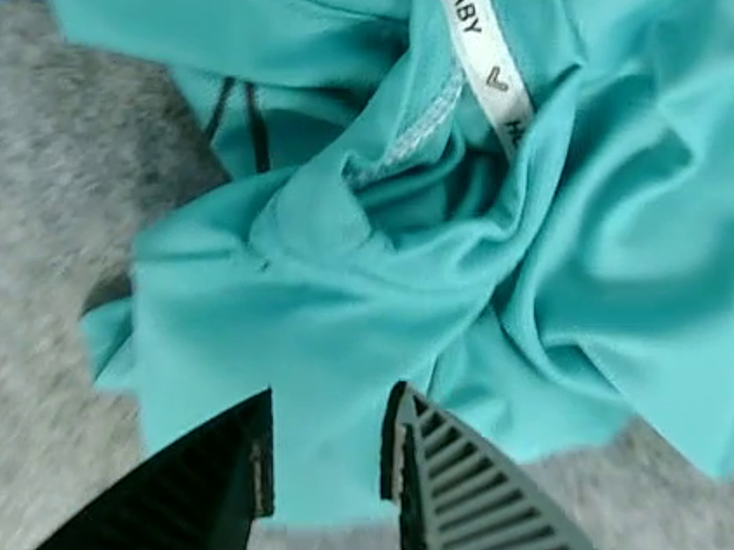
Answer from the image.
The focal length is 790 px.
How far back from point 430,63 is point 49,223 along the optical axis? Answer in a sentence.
The additional distance from the camera to point 49,223, beyond point 430,63, is 0.034 m.
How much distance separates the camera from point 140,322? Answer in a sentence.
By my estimate, point 140,322 is 0.176 m from the camera.
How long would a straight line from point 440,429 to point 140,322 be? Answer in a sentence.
A straight line from point 440,429 to point 140,322 would be 0.087 m long.
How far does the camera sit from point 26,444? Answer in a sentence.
The image puts point 26,444 at a depth of 0.213 m.
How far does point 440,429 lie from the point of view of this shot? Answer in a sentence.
Point 440,429 sits 0.117 m from the camera.
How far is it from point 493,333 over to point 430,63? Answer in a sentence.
The estimated distance from point 430,63 to point 493,333 is 0.065 m.
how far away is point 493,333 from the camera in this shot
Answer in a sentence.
Point 493,333 lies at roughly 0.191 m from the camera.
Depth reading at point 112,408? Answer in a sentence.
The image puts point 112,408 at a depth of 0.212 m.
